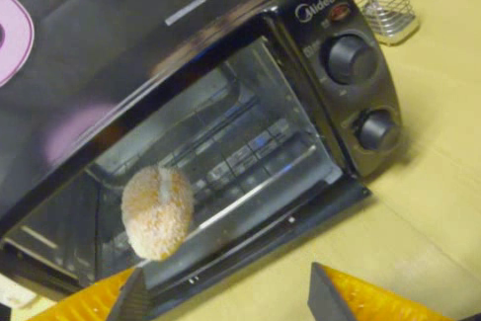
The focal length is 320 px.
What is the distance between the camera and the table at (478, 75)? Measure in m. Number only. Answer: 0.276
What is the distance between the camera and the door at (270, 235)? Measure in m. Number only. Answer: 0.243
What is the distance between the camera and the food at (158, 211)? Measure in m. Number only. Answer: 0.214
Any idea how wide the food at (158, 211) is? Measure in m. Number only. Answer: 0.052
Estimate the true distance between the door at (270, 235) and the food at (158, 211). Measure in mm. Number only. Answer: 90
